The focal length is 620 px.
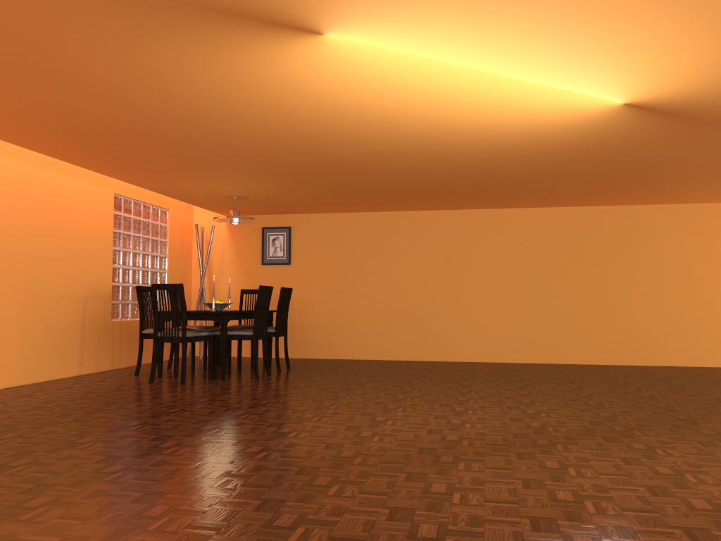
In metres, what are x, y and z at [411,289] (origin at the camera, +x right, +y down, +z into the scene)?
(0.58, 0.21, 7.15)

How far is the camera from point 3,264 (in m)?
4.69

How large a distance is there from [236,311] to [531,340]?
3.27m

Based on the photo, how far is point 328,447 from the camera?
9.15 feet

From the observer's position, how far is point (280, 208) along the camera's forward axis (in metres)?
7.06

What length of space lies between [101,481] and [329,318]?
16.8ft

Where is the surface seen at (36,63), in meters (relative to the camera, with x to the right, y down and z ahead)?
(-1.45, -0.93, 2.80)

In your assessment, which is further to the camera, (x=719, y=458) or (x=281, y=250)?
(x=281, y=250)

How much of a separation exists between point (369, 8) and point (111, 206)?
14.8 feet

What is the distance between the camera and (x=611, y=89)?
312cm

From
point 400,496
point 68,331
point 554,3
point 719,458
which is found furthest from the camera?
point 68,331

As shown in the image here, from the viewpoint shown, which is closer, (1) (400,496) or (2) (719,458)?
(1) (400,496)

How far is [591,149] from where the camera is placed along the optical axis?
4.32 metres

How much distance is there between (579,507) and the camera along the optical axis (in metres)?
1.98

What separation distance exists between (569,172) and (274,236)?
3.66 meters

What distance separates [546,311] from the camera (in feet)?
22.4

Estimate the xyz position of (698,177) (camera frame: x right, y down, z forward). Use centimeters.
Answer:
(283, -78, 524)

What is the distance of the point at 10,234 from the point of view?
4.77 meters

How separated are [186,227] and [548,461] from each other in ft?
19.4

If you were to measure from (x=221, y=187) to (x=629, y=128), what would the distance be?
354cm

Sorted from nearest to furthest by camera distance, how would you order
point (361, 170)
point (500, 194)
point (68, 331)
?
point (361, 170)
point (68, 331)
point (500, 194)

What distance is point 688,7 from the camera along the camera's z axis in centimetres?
225

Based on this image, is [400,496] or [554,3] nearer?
[400,496]
